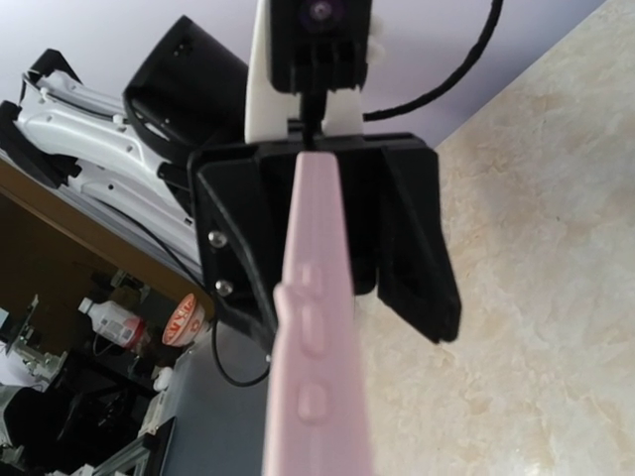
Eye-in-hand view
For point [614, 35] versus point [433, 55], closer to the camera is point [614, 35].
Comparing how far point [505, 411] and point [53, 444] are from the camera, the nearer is point [505, 411].
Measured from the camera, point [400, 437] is 40.9 centimeters away.
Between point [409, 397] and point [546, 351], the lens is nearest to point [546, 351].
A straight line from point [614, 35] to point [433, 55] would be 21.7 centimeters long.
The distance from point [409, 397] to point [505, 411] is 10.6 centimeters.
